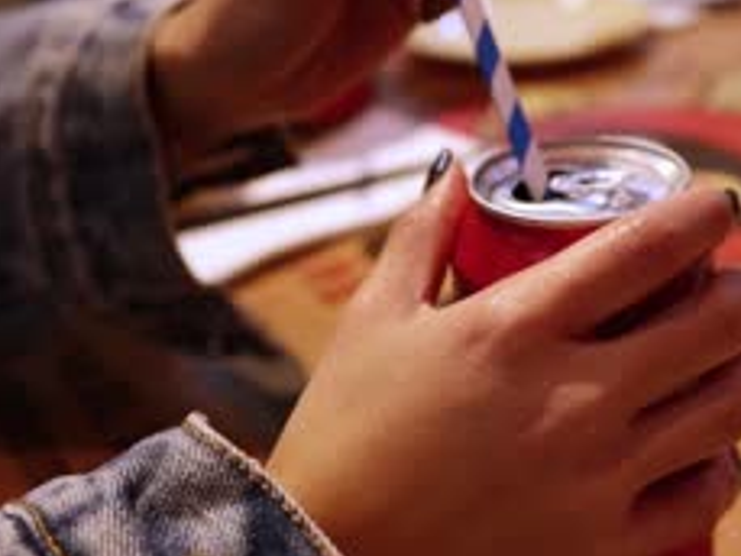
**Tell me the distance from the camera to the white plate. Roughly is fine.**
114 centimetres.

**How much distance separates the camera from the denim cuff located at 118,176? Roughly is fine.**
77 centimetres.

